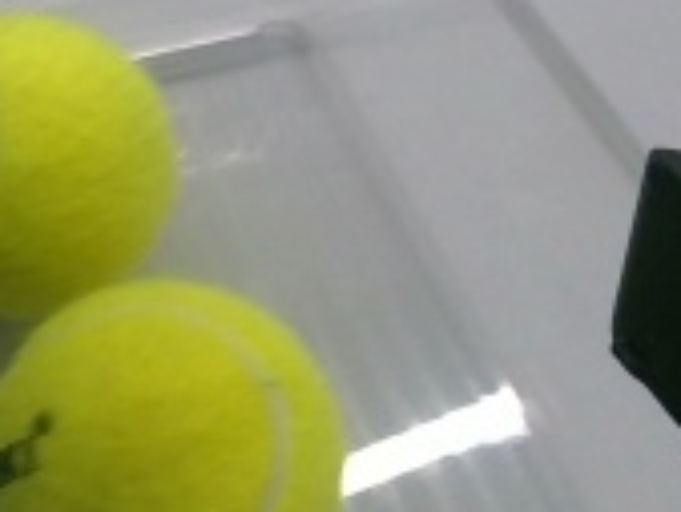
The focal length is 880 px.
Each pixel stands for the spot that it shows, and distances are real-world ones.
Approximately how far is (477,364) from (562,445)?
1.05 inches

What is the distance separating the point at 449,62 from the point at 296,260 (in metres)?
0.093

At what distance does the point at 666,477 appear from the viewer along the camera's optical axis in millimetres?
215

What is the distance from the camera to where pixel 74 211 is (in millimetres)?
178

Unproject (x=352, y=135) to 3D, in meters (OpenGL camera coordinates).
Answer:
(0.002, 0.035, -0.256)

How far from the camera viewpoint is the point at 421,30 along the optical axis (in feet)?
0.944

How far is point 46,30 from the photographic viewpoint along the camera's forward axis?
0.597 feet

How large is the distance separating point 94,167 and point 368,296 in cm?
7.9

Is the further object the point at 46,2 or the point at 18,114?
the point at 46,2

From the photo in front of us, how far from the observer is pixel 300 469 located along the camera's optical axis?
5.95 inches

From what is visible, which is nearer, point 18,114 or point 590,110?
point 18,114

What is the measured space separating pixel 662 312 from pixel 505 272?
139 millimetres

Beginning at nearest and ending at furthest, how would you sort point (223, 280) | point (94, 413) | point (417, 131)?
1. point (94, 413)
2. point (223, 280)
3. point (417, 131)

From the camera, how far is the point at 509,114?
10.74 inches

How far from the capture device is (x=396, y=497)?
0.196 meters

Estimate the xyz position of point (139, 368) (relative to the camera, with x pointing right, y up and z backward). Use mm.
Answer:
(-34, -19, -145)

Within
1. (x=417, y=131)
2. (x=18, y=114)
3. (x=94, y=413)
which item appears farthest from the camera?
(x=417, y=131)

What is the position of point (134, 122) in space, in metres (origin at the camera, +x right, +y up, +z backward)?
(-0.045, 0.029, -0.186)

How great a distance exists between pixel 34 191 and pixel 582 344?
0.140 metres

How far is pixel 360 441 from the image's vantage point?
202 millimetres

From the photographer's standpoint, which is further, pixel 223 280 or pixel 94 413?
pixel 223 280

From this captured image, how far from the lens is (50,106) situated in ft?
0.574

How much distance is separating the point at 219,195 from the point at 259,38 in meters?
0.064
